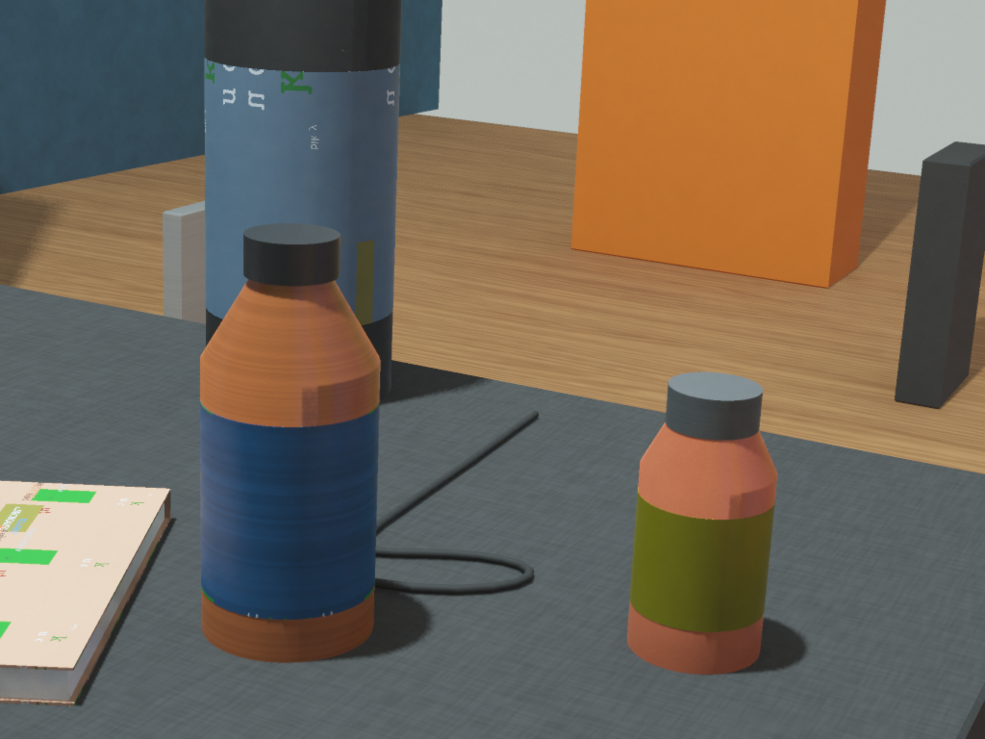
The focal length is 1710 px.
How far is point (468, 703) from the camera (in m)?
0.52
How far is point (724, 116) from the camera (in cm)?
365.5
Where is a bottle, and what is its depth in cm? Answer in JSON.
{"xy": [289, 457], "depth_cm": 52.3}
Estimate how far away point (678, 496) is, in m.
0.53
